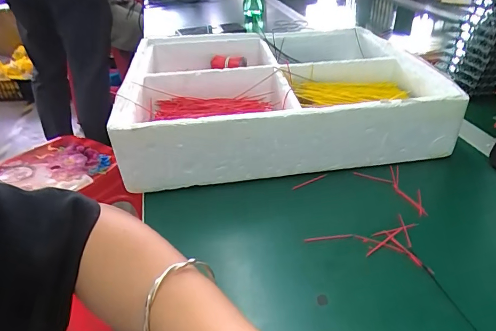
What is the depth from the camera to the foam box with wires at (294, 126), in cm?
53.9
